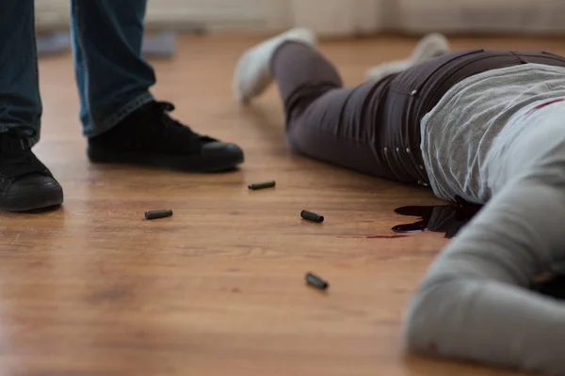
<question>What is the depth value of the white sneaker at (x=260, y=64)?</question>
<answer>It's about 2430 millimeters away.</answer>
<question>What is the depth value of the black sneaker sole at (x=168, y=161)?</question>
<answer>It's about 2136 millimeters away.</answer>
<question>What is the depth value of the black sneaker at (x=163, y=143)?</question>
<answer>It's about 2137 millimeters away.</answer>
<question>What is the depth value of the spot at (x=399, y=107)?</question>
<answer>It's about 1925 millimeters away.</answer>
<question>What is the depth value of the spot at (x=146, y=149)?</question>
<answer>It's about 2153 millimeters away.</answer>
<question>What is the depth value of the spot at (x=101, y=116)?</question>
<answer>It's about 2117 millimeters away.</answer>
